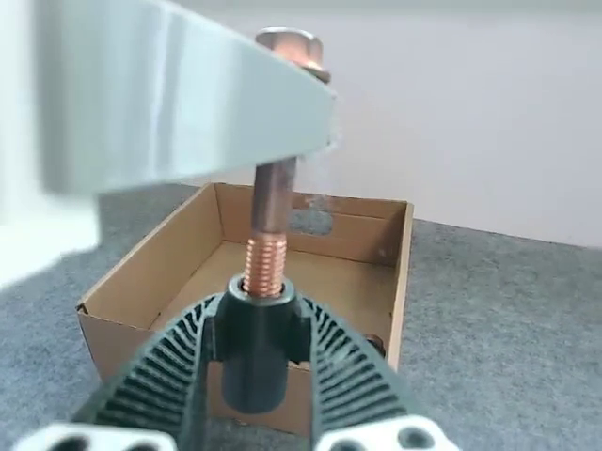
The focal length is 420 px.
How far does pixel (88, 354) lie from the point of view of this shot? 12.5 inches
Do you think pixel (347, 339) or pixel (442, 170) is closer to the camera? Pixel (347, 339)
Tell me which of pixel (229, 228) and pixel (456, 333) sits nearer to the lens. Pixel (456, 333)
